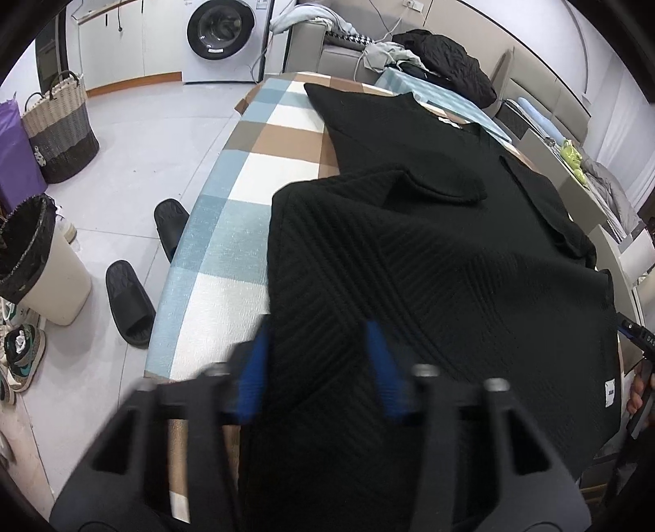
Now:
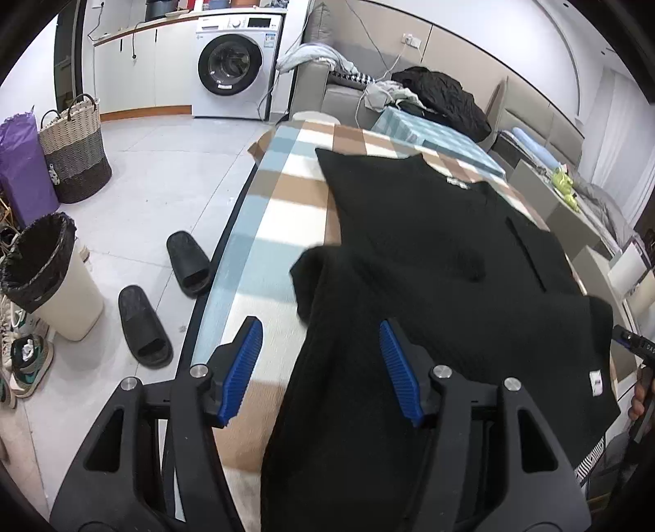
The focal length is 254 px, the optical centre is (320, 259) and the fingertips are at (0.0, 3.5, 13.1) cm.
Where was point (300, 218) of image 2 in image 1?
[285, 172]
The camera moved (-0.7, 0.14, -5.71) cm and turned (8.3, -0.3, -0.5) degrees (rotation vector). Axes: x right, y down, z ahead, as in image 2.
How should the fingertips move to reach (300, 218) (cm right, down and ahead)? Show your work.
Match in image 1: (285, 172)
Lens distortion: too large to triangulate
Estimated depth ~ 28.7 cm
Right of the camera = (x - centre x) * depth / focal length = (300 - 320) * 28.7 / 254 = -2.3 cm
Down from the camera = (y - centre y) * depth / focal length = (218 - 259) * 28.7 / 254 = -4.6 cm
Offset = (right, down, depth) - fingertips = (-2.3, -4.6, 28.7) - (0.0, 3.5, 13.1) = (-2.3, -8.1, 15.6) cm
Between the fingers? no
